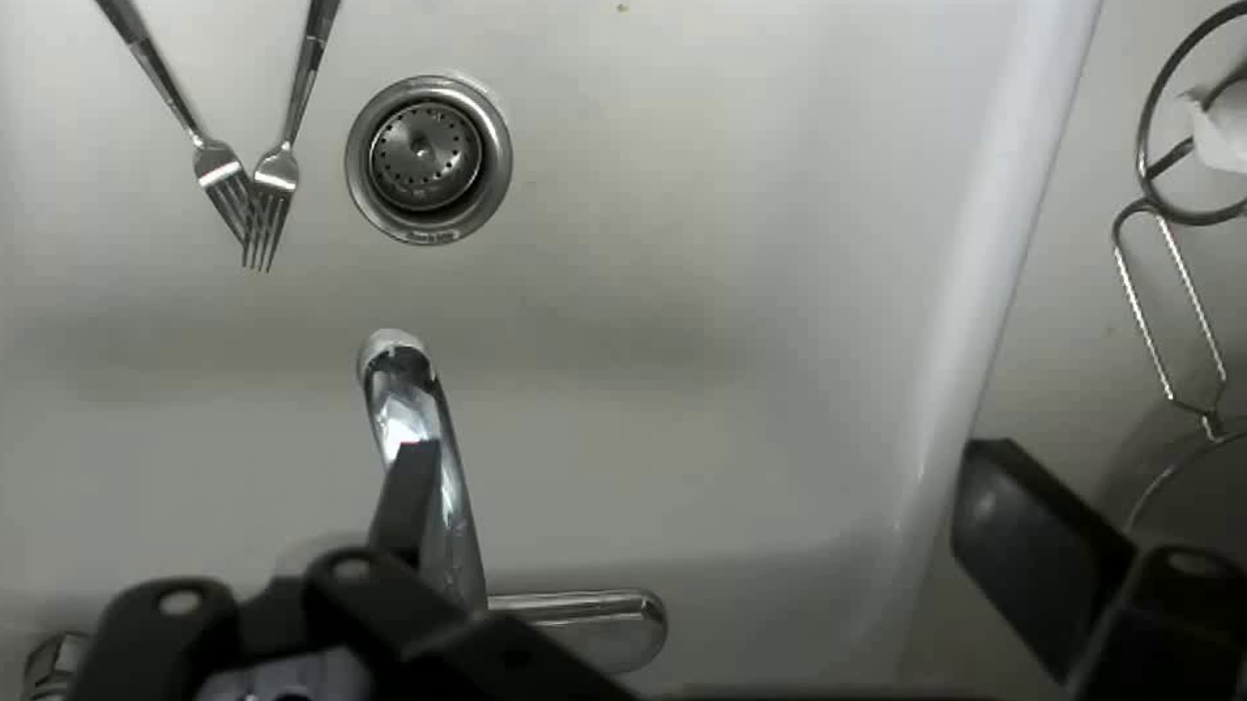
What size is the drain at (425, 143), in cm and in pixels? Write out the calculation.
Physical size ≈ 11.1 cm
Edge pixels: (417, 77), (438, 243)
Size in pixels = √((438 - 417)² + (243 - 77)²) = 167 px
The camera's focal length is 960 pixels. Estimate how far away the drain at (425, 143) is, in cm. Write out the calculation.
Distance from the camera = focal length · physical size / size in pixels = 960 · 11.1 / 167 = 63.8 cm
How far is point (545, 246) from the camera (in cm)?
68.4
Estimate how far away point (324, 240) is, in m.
0.645
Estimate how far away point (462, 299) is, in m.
0.685
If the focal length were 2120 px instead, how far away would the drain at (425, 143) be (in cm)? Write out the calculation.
Distance from the camera = focal length · physical size / size in pixels = 2120 · 11.1 / 167 = 140.9 cm
